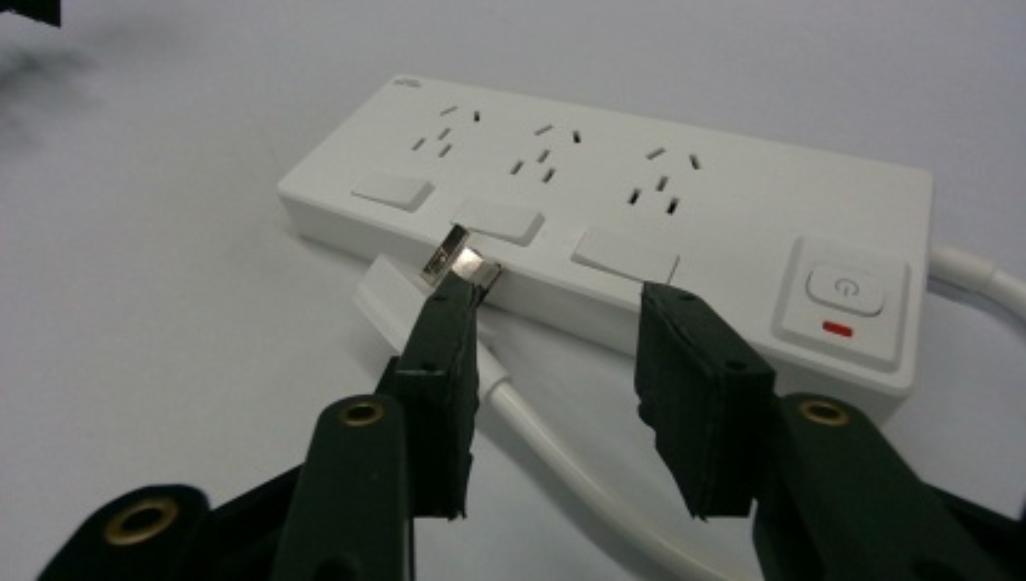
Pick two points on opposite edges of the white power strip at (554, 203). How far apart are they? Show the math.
Physical size: about 21.1 cm
Opposite edges: (325, 142), (921, 301)
Size in the image = sqrt((921 - 325)^2 + (301 - 142)^2) = 617 px
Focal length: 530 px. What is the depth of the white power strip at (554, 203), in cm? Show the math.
Depth = focal length * physical size / size in the image = 530 * 21.1 / 617 = 18.1 cm
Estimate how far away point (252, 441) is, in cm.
16.4
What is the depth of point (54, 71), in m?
0.360
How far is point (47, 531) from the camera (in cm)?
15.4
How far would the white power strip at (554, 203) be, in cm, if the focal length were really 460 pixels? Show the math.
Depth = focal length * physical size / size in the image = 460 * 21.1 / 617 = 15.7 cm
